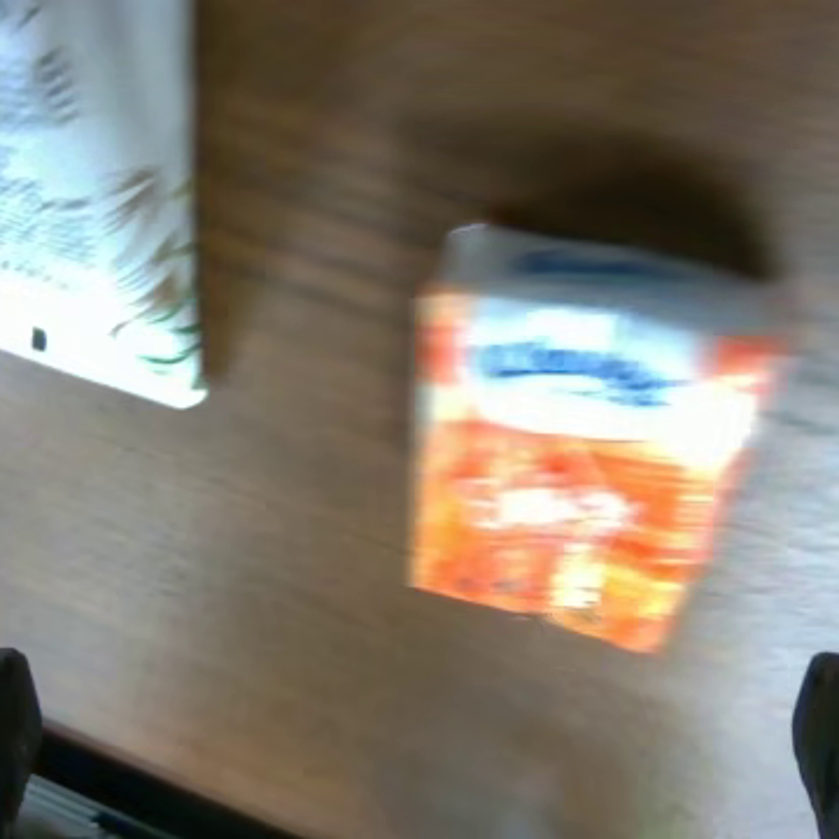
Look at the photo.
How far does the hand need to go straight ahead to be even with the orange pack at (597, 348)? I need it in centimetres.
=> 3.5 centimetres
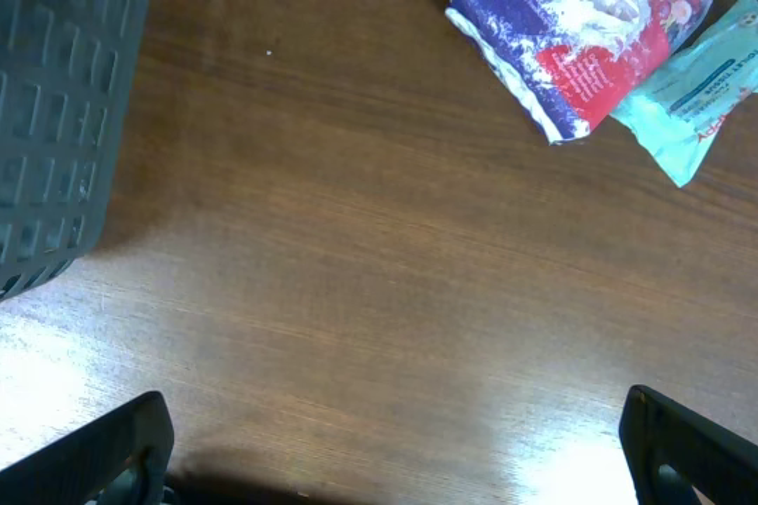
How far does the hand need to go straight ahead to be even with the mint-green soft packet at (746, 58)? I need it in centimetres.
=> 26.1 centimetres
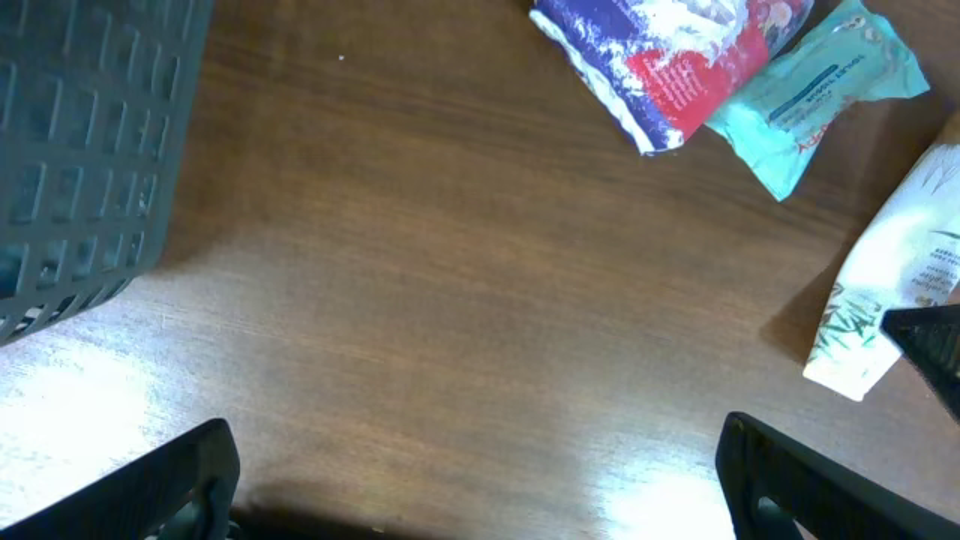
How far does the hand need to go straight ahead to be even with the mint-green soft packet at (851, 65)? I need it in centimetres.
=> 26.0 centimetres
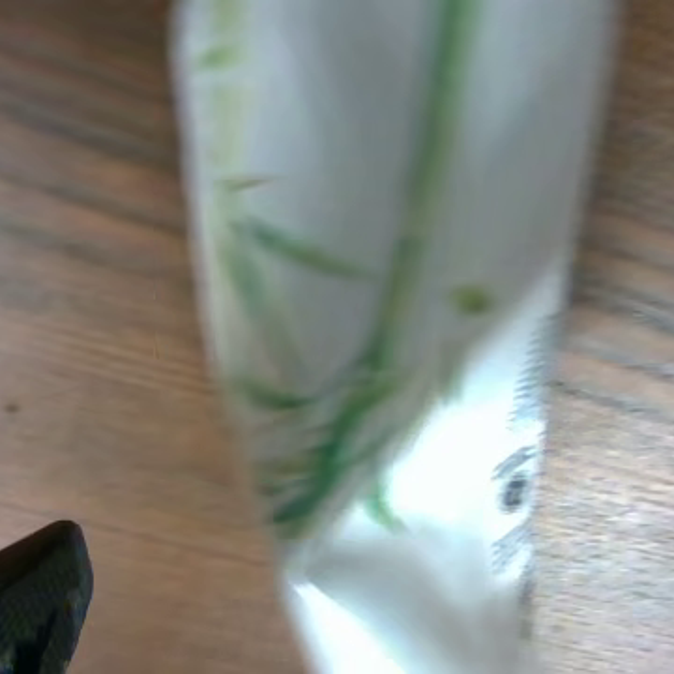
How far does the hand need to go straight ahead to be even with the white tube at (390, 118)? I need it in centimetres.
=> 2.9 centimetres
